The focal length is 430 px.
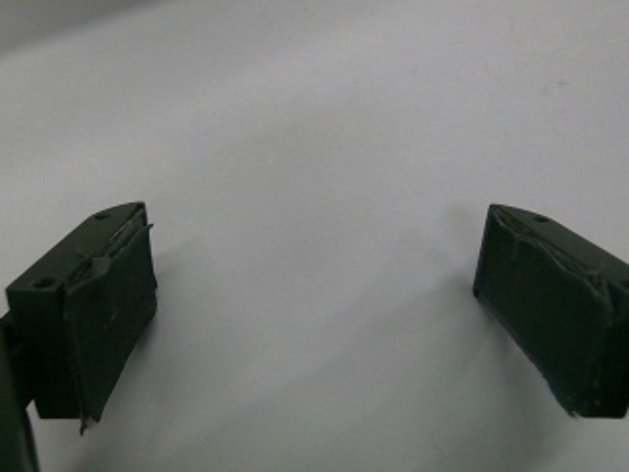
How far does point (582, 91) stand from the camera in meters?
0.144

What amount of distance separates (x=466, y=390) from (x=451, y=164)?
6.3 cm

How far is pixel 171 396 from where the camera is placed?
0.093 meters

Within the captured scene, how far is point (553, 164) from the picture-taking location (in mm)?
129

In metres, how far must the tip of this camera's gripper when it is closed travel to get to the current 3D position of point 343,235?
0.005

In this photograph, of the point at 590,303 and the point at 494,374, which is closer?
the point at 590,303

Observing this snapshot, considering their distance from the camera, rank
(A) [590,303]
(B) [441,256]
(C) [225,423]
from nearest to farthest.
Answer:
(A) [590,303] < (C) [225,423] < (B) [441,256]

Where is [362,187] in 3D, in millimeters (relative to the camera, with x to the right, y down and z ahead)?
(13, -14, 121)

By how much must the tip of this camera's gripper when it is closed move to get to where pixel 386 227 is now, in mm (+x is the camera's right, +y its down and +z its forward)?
(16, -4, 4)

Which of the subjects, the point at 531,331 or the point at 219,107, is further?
the point at 219,107

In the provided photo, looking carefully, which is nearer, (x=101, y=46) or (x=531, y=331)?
(x=531, y=331)

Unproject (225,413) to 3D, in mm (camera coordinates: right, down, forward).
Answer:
(-20, 39, 92)

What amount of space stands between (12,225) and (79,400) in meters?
0.070

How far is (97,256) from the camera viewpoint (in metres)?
0.069

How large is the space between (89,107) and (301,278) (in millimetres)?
86

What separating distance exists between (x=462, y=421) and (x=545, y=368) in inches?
0.93

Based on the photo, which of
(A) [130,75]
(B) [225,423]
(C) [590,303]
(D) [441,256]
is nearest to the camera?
(C) [590,303]

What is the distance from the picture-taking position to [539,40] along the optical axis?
0.505 feet

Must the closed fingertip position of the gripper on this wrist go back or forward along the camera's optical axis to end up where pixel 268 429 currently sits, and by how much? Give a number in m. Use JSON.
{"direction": "back", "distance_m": 0.020}

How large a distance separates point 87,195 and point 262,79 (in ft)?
0.212

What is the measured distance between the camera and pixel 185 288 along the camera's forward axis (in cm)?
10.5

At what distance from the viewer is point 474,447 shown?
93 millimetres

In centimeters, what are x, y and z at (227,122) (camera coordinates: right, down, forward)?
(-2.7, -3.4, 12.8)

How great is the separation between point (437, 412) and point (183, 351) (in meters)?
0.059

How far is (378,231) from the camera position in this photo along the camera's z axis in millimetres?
115

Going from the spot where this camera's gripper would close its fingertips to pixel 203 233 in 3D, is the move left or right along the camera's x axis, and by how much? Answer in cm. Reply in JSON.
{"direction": "left", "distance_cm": 3.3}

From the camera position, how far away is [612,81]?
0.147 m
